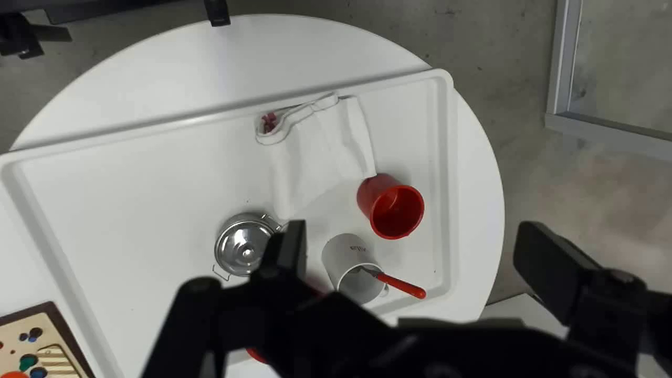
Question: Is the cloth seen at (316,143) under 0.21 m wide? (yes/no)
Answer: Yes

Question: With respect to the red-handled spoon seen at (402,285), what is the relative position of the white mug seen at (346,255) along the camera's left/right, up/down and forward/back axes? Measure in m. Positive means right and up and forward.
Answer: (-0.087, +0.043, +0.021)

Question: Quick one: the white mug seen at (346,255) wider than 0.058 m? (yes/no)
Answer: Yes

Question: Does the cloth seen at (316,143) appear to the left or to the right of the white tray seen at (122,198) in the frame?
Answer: right

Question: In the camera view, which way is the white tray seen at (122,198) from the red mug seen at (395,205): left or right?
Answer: left

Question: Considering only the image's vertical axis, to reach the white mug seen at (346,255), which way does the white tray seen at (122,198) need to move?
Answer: down

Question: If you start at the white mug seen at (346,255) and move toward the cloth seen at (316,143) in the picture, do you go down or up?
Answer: up

